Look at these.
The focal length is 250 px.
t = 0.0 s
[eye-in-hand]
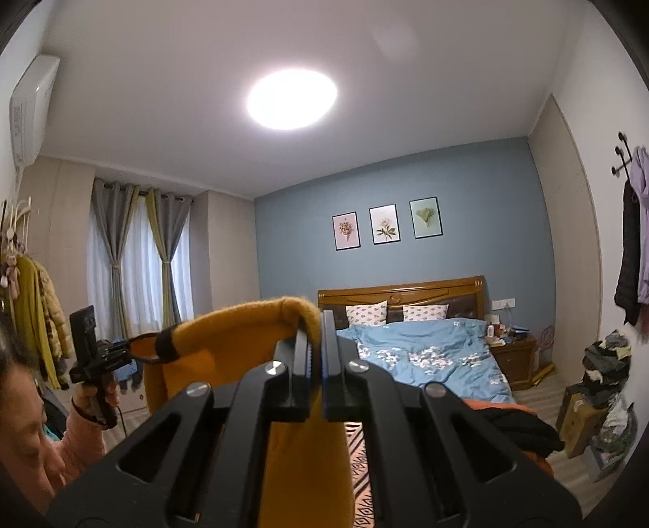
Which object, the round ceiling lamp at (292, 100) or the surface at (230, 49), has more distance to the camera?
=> the round ceiling lamp at (292, 100)
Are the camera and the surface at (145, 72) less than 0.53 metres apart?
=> no
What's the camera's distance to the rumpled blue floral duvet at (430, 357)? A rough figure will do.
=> around 1.4 metres
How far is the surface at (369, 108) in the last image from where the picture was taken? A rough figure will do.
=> around 1.6 metres
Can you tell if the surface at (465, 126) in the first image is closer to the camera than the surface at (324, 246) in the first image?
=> yes
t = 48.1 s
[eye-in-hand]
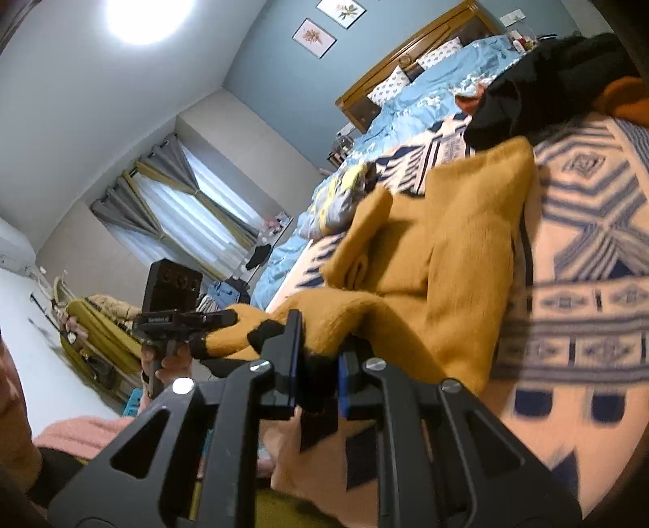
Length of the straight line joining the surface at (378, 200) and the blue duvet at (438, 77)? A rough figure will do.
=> around 1.6 metres
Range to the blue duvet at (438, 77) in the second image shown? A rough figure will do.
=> around 1.2 metres
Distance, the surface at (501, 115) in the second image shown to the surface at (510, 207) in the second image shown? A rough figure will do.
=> around 0.2 metres
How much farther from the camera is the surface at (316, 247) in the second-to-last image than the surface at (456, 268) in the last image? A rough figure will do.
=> 2.8 metres
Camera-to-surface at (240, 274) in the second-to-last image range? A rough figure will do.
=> around 3.2 metres
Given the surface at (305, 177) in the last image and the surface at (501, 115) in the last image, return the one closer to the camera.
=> the surface at (501, 115) in the last image
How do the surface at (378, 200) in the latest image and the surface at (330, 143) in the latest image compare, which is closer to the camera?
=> the surface at (378, 200) in the latest image
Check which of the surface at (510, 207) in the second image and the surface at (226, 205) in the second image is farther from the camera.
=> the surface at (226, 205) in the second image
